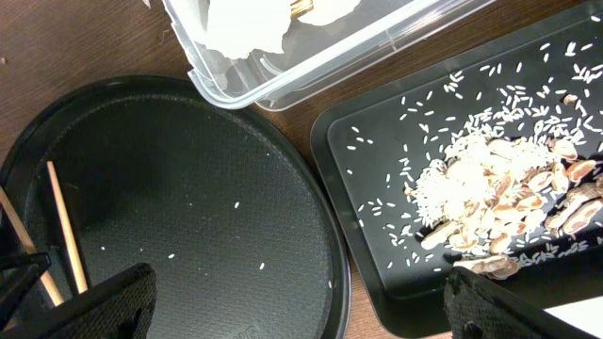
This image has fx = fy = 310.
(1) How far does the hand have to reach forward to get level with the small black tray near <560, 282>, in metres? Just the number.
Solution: 0.10
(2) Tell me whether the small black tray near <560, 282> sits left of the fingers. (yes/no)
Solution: No
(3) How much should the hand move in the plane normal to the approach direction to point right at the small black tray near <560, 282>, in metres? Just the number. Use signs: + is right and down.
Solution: 0.20, 0.10
